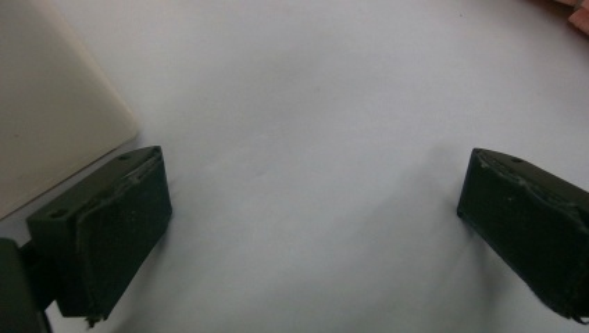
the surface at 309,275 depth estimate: 9.1 centimetres
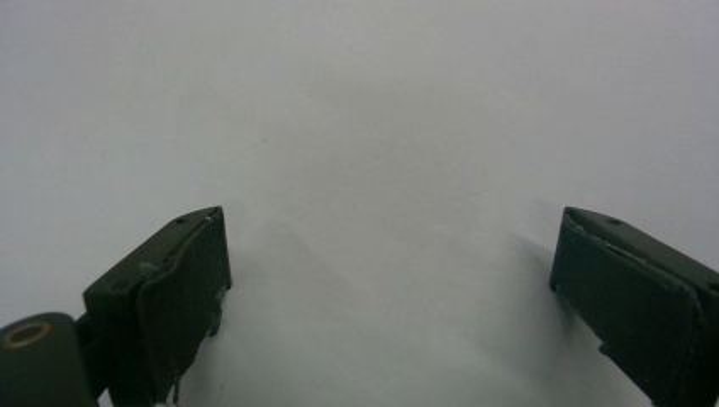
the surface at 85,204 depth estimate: 11.4 centimetres
